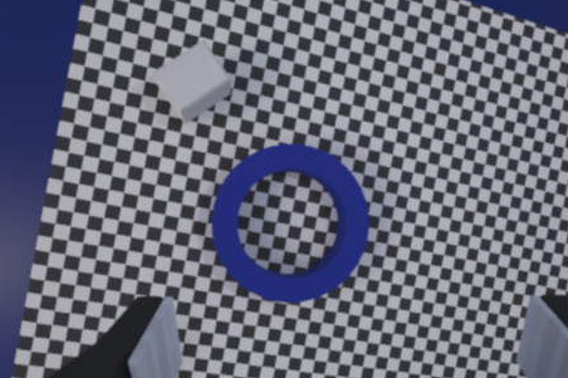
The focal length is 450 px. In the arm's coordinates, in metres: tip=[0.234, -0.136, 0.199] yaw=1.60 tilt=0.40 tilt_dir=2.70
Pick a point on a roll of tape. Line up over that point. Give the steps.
Roll of tape: pixel (343, 240)
Where the gripper would land: (269, 253)
Gap right in the image ≈ 0.050 m
Gap up in the image ≈ 0.011 m
Image right, in the arm's axes = (cos(yaw), sin(yaw)) = (cos(1.60), sin(1.60)) = (-0.029, 1.000)
Image up, in the arm's axes = (-sin(yaw), cos(yaw)) = (-1.000, -0.029)
Move = gap right × image right + gap up × image up = 0.050 × (-0.029, 1.000) + 0.011 × (-1.000, -0.029) = (-0.012, 0.050) m
Target = tip + move = (0.234, -0.136) + (-0.012, 0.050) = (0.222, -0.086) m
Length of the move = √((-0.012)² + 0.050²) = 0.051 m
Lined up before moving (within 0.02 m)? 0.051 ≥ 0.02, so no
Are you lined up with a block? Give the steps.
Block: pixel (194, 82)
Where the gripper would land: (269, 253)
Gap right in the image ≈ -0.051 m
Gap up in the image ≈ 0.112 m
Image right, in the arm's axes = (cos(yaw), sin(yaw)) = (cos(1.60), sin(1.60)) = (-0.029, 1.000)
Image up, in the arm's axes = (-sin(yaw), cos(yaw)) = (-1.000, -0.029)
Move = gap right × image right + gap up × image up = -0.051 × (-0.029, 1.000) + 0.112 × (-1.000, -0.029) = (-0.111, -0.054) m
Target = tip + move = (0.234, -0.136) + (-0.111, -0.054) = (0.123, -0.190) m
Length of the move = √((-0.111)² + (-0.054)²) = 0.123 m
Lined up (within 0.02 m)? 0.123 ≥ 0.02, so no
